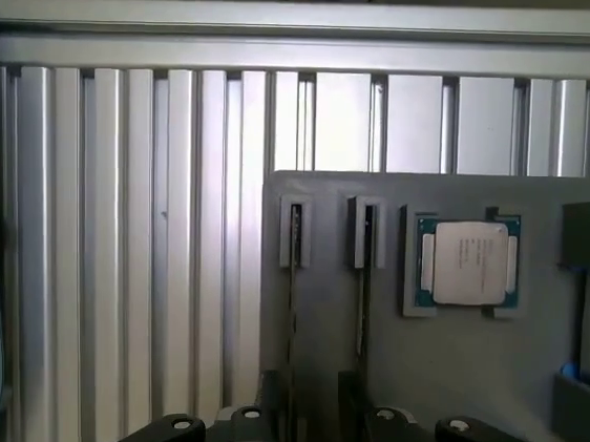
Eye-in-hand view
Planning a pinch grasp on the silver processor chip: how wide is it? 37 millimetres
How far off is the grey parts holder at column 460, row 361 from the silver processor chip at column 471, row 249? 63 millimetres
